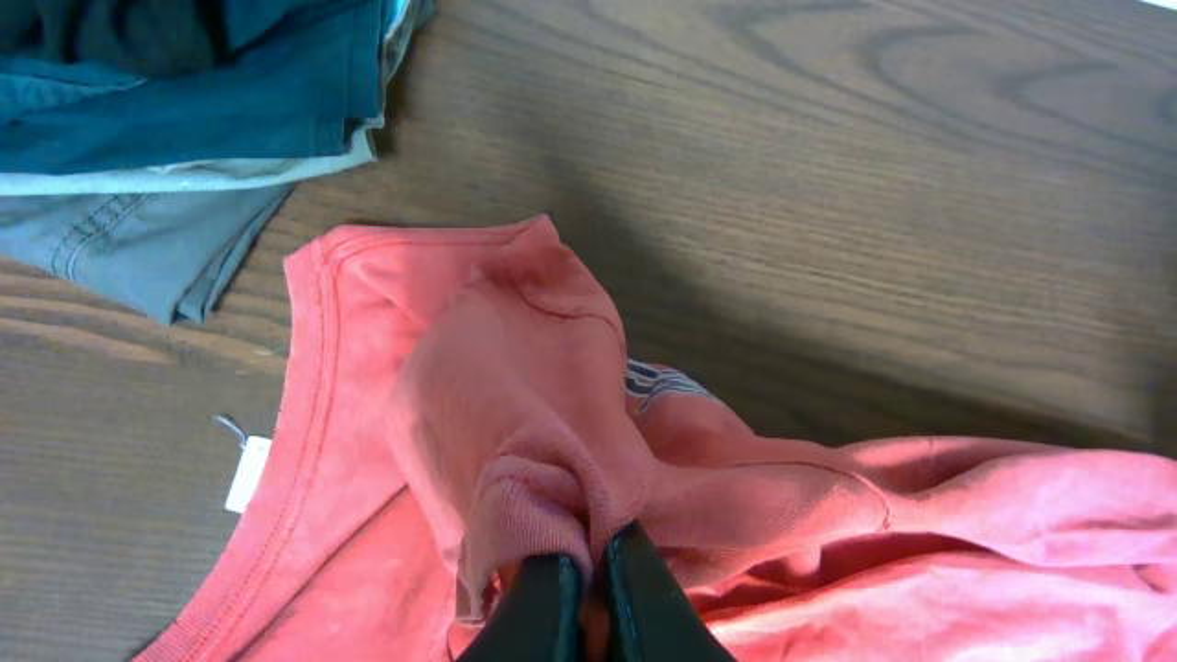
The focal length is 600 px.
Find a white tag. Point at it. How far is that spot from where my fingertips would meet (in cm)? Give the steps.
Where the fingertips would meet: pixel (587, 544), depth: about 9.5 cm
White tag: pixel (254, 453), depth: about 26.2 cm
Ahead = object depth - fingertip depth = 26.2 - 9.5 = 16.7 cm
Right of the fingertips: about -14.9 cm
Down from the fingertips: about 2.0 cm
Total distance = sqrt(ahead^2 + right^2 + down^2) = sqrt(16.7^2 + (-14.9)^2 + 2.0^2) = 22.5 cm
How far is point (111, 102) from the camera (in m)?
0.226
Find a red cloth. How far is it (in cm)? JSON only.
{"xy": [929, 530], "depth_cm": 28.1}
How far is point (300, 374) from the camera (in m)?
0.272
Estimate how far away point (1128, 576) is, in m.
0.299
